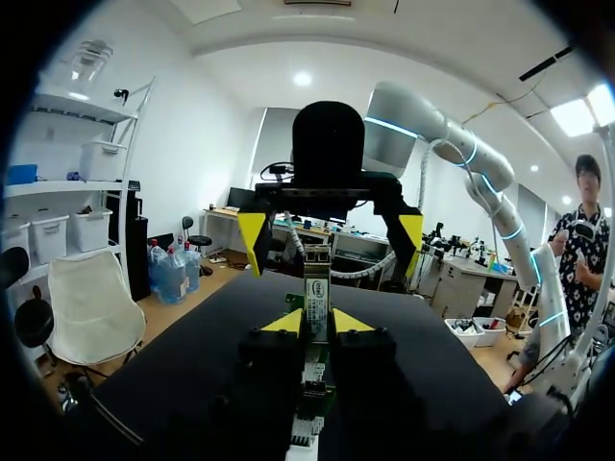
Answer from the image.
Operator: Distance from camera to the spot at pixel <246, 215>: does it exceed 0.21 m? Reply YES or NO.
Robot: NO.
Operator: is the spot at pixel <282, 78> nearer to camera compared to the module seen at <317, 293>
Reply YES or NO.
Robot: NO.
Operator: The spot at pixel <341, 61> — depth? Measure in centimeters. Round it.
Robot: 155 cm.
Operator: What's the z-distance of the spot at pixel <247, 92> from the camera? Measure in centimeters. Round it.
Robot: 241 cm.
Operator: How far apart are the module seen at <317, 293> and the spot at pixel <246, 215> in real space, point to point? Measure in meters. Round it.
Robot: 0.08 m.
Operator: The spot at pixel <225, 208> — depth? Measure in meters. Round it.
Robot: 2.93 m.
